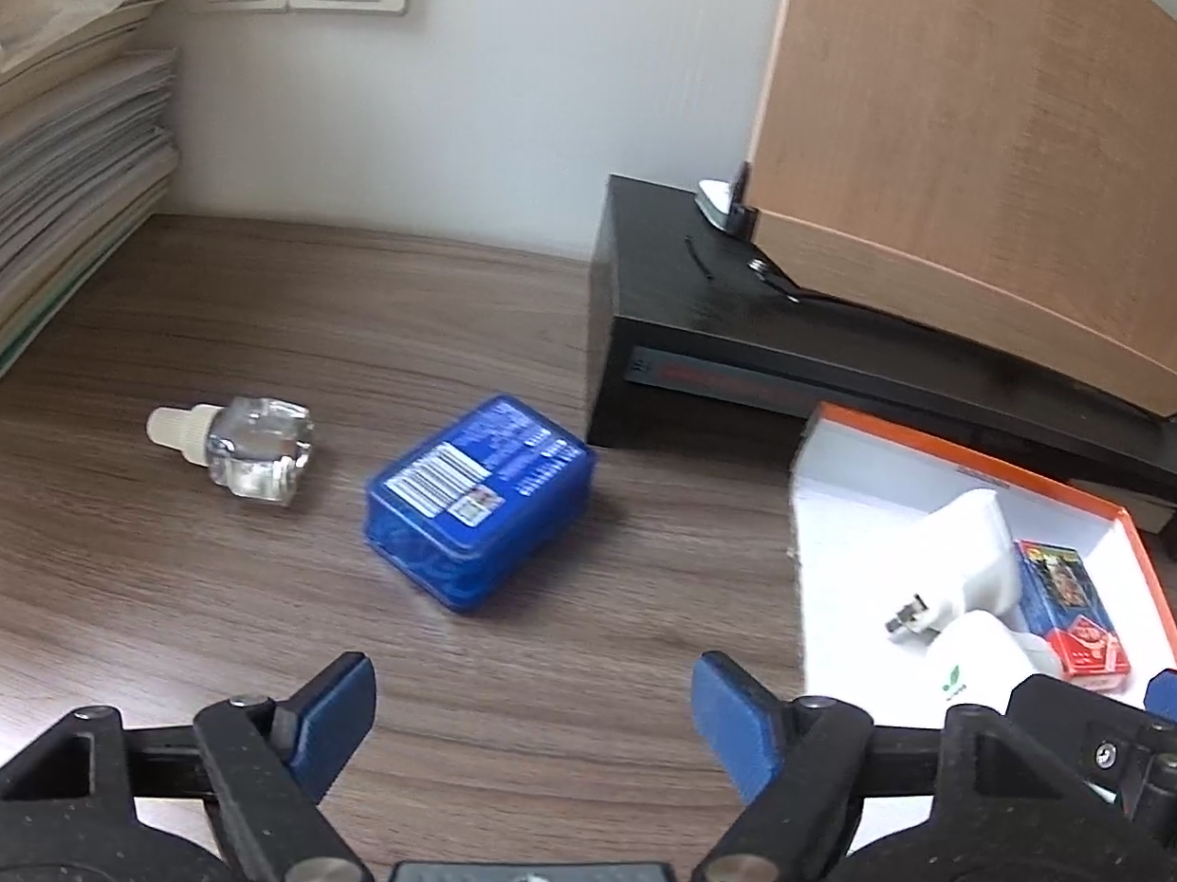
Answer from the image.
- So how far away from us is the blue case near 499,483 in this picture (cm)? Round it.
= 28
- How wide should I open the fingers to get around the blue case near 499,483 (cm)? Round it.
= 6
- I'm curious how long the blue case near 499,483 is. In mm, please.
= 92
